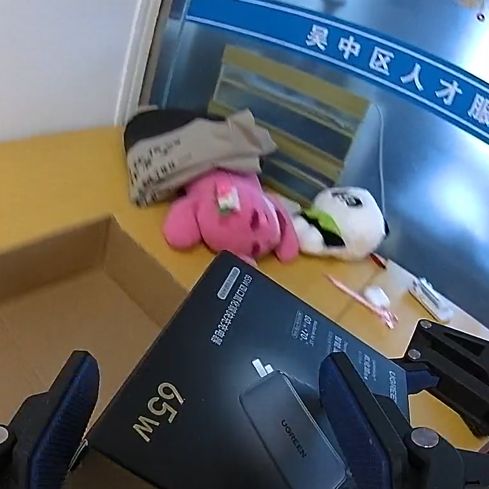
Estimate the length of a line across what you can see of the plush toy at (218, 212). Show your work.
Physical size: about 21.1 cm
Edge pixels: (173, 204), (291, 225)
Apparent size = sqrt((291 - 173)^2 + (225 - 204)^2) = 120 px
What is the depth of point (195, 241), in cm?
64.3
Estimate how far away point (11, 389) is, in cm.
34.5
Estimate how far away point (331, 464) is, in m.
0.101
